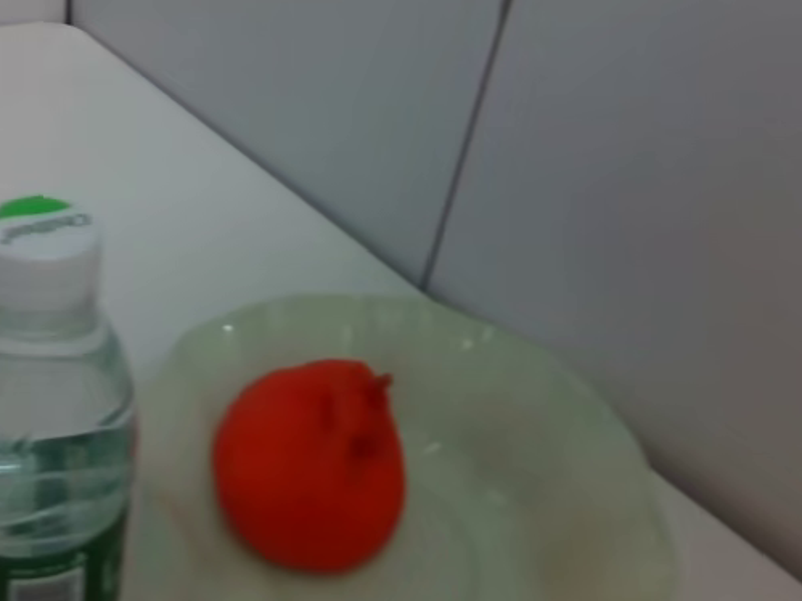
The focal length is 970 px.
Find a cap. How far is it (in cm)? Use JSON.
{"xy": [36, 251], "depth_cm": 24.2}
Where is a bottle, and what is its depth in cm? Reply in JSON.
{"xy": [32, 429], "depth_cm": 26.7}
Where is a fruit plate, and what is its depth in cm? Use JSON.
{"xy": [529, 553], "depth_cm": 41.7}
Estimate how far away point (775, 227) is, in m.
0.412
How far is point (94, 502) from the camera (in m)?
0.288
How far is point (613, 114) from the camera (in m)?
0.452
